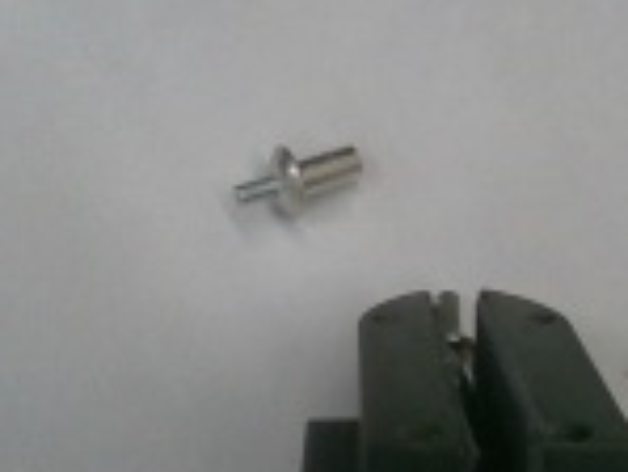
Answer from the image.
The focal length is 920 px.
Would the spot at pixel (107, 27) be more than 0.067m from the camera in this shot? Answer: Yes.
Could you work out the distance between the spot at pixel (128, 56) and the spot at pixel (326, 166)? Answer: 0.033m.
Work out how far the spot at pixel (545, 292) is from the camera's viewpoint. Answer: 0.115m.
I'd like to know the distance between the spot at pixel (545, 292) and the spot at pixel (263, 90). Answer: 0.047m.
